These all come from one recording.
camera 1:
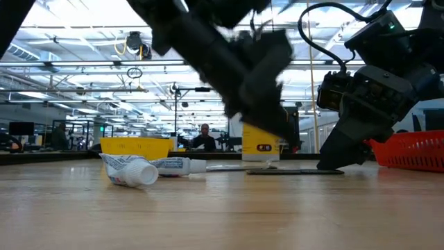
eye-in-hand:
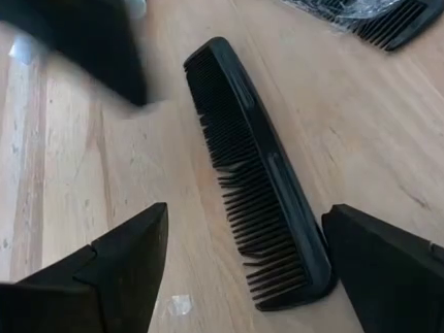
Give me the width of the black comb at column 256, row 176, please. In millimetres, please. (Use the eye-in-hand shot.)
29mm
